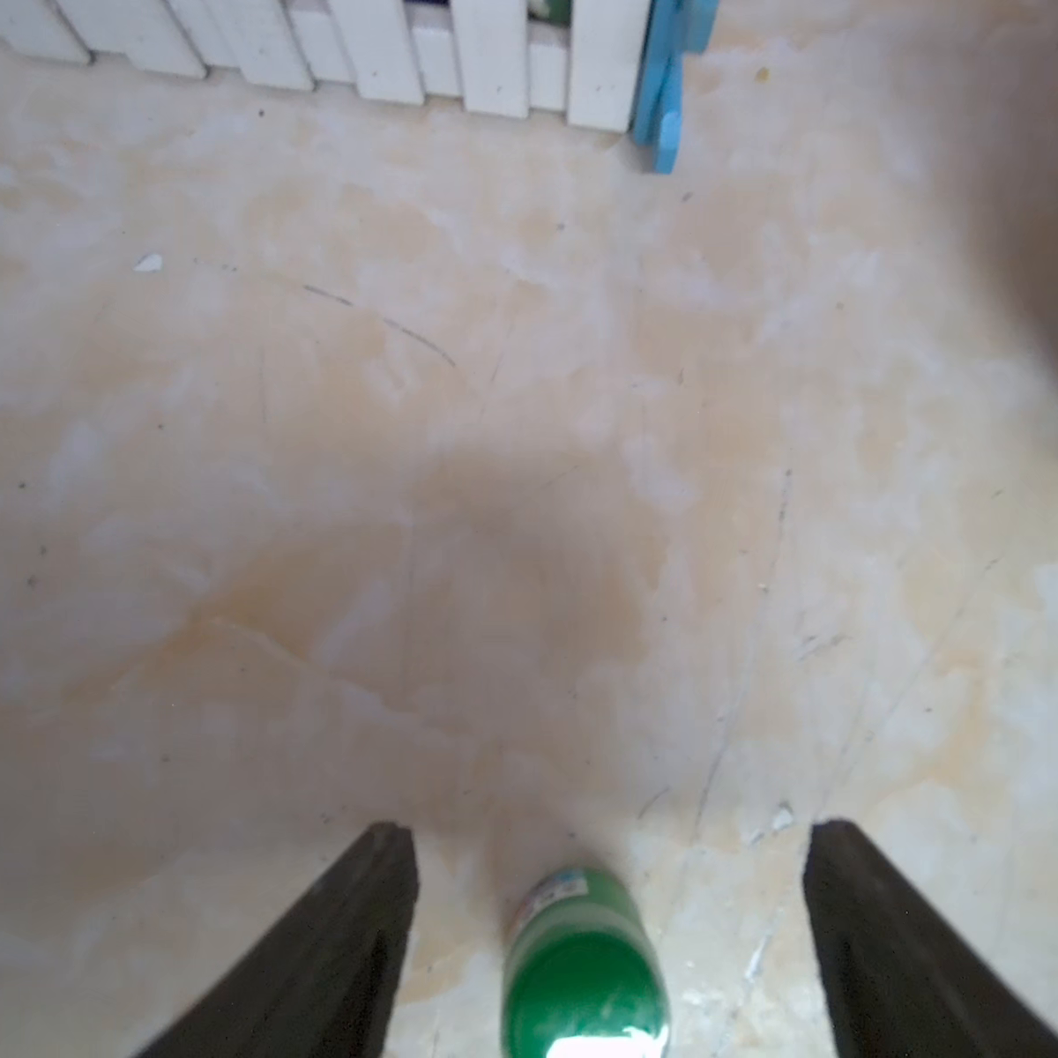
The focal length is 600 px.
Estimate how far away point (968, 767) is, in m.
0.167
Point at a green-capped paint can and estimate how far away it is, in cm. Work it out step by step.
Location: (584, 962)
Endpoints: (504, 961), (657, 961)
Span in the image = 657 − 504 = 153 px
Real span ≈ 3.0 cm
Distance from the camera = focal length × real span / span in the image = 600 × 3.0 / 153 = 11.8 cm
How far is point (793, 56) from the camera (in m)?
0.204
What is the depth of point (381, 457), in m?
0.163
